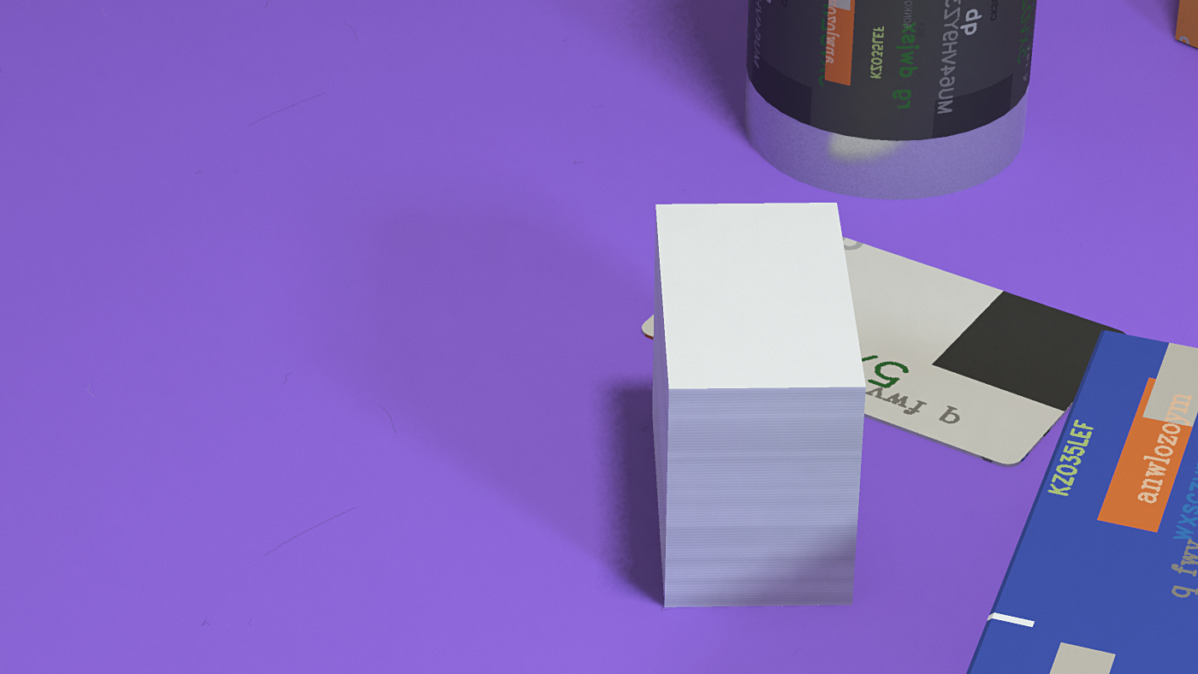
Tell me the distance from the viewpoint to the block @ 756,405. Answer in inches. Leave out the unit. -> 22.3
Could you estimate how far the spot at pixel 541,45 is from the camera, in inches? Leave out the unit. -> 30.0
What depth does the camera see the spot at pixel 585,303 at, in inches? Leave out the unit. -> 26.5
